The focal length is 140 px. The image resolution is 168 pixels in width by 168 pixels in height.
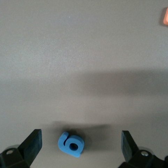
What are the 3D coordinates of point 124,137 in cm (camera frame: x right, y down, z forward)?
(4.0, 5.3, 13.2)

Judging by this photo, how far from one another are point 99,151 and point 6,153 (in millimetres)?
111

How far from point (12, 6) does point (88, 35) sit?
0.329ft

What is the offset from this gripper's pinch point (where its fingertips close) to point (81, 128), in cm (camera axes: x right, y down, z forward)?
(-0.1, -0.6, 1.1)

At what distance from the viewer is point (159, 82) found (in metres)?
0.156

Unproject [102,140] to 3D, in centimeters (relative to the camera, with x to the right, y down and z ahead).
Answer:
(2.4, 7.2, 17.3)

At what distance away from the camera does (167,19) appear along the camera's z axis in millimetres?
142

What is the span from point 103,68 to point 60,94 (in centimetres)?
6.3

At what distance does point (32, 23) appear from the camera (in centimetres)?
16.9

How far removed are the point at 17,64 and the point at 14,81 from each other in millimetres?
23

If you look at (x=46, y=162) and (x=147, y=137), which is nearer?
(x=147, y=137)

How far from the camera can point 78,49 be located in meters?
0.165

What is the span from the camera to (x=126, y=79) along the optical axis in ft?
0.529

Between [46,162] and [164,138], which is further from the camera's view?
[46,162]

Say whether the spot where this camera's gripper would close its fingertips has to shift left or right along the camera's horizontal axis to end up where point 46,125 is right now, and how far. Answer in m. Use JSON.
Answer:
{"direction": "left", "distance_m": 0.047}

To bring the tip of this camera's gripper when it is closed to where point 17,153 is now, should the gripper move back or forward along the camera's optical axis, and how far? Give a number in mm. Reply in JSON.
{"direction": "back", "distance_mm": 59}

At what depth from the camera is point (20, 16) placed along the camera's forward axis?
0.556 ft

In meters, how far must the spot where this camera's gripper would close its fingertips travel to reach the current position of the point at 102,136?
0.027

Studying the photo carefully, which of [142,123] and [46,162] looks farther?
[46,162]

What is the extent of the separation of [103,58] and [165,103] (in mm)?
93

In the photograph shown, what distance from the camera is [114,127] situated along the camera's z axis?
0.554 ft

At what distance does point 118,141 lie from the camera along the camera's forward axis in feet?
0.558

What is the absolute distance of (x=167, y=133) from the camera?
0.529 feet

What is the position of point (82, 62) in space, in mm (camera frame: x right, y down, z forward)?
(-1, -26, 166)

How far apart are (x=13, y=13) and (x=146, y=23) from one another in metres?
0.161
